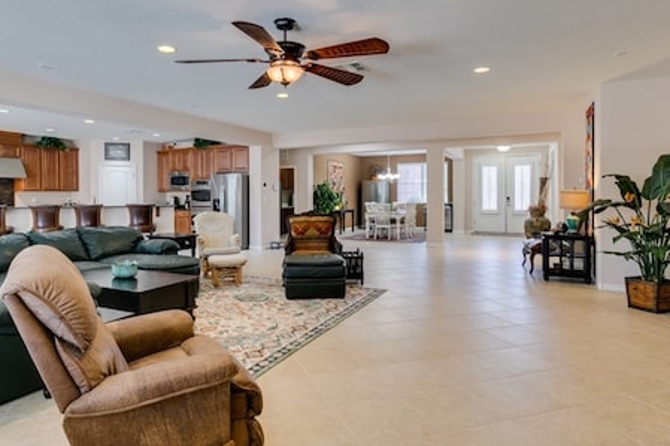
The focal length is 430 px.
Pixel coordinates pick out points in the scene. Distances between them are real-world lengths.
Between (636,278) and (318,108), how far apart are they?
14.7 ft

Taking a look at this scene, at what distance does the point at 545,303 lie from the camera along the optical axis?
16.1 ft

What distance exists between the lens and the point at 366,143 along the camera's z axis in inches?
342

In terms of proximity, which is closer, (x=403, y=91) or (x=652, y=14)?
(x=652, y=14)

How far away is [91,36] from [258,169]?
5.92m

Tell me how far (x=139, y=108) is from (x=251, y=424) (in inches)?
208

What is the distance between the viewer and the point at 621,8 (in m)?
2.99

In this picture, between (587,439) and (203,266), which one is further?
(203,266)

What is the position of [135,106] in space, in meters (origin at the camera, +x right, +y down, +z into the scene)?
(-2.84, -1.65, 5.78)

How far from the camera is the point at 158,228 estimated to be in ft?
33.2

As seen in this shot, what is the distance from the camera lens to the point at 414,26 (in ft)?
10.6

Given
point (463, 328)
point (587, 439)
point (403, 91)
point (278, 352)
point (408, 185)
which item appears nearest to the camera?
point (587, 439)

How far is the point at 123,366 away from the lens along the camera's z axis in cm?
184

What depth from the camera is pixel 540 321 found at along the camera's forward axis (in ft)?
13.9

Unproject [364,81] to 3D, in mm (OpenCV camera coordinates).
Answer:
(336, -1649, 4854)

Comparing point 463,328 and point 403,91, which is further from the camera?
point 403,91

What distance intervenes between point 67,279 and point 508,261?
736 centimetres

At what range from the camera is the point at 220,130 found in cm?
760

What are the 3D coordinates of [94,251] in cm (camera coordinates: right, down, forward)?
(-283, 33, 488)

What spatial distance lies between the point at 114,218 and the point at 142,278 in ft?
22.5

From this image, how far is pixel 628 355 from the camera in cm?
340

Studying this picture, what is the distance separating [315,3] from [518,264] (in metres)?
6.10

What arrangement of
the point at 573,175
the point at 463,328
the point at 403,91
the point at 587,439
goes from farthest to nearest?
the point at 573,175, the point at 403,91, the point at 463,328, the point at 587,439
